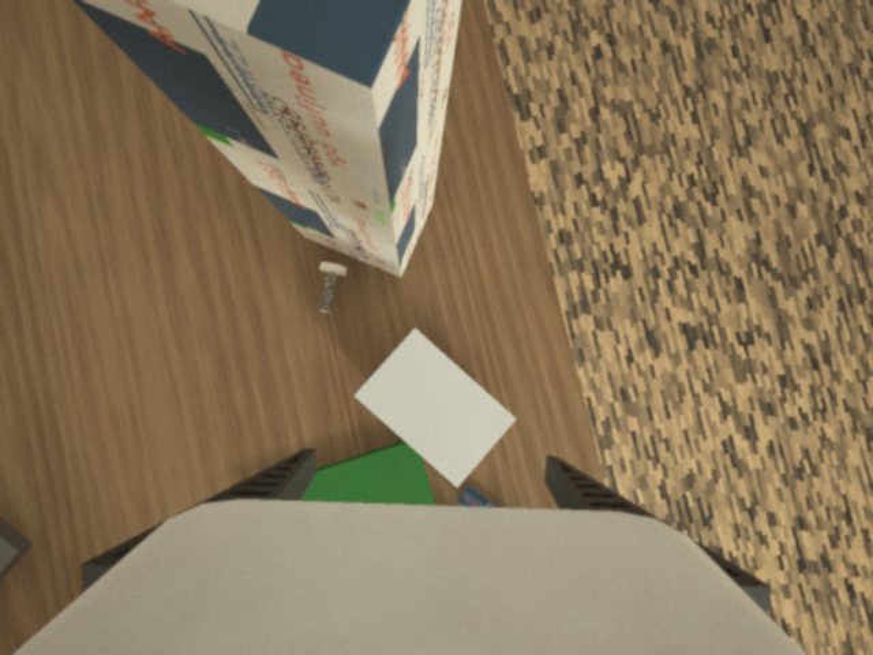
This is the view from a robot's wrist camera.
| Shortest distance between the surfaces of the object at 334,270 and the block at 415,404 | 2.2 inches |
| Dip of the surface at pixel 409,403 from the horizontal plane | 0 degrees |
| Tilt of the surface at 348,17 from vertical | 90 degrees |
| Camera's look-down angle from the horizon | 86 degrees |
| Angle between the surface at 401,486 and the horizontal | 0 degrees |
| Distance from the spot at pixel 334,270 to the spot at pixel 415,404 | 4.9 inches |
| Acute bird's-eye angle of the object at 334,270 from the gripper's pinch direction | 82 degrees |
